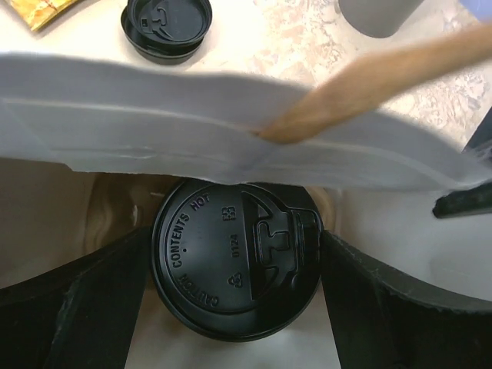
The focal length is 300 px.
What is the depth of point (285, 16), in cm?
41.1
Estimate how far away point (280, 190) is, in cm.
14.5
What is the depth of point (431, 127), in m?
0.421
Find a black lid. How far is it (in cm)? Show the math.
Location: (236, 247)
Edges: (152, 256), (319, 266)
Size in the image = √((319 − 152)² + (266 − 256)²) = 167 px
Actual size ≈ 7.7 cm
Distance from the camera = focal length × actual size ÷ size in the image = 300 × 7.7 ÷ 167 = 13.8 cm
